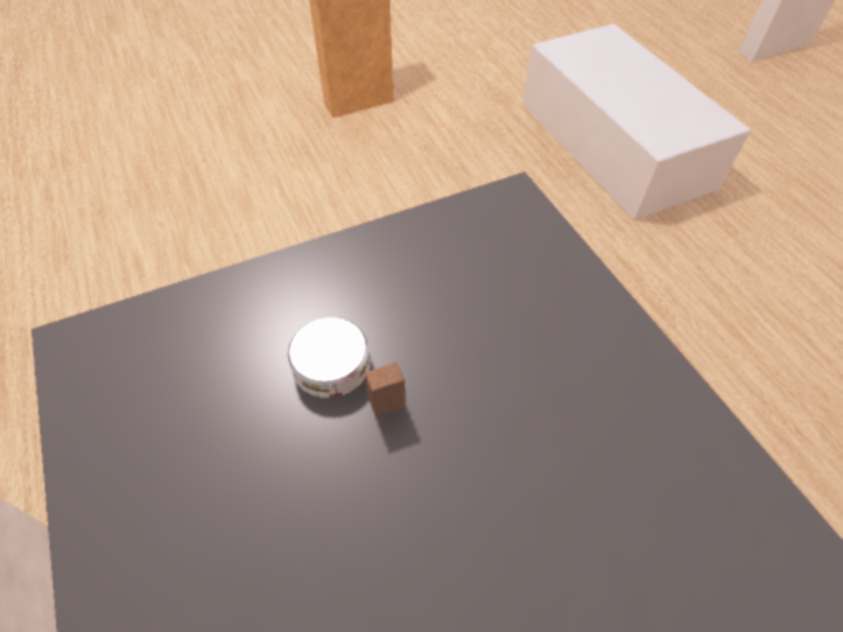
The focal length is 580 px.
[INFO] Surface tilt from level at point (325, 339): 0°
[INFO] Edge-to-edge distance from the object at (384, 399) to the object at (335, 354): 0.018 m
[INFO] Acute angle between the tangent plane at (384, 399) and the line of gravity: 0°
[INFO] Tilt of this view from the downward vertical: 36°
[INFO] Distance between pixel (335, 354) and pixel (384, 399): 0.073 m
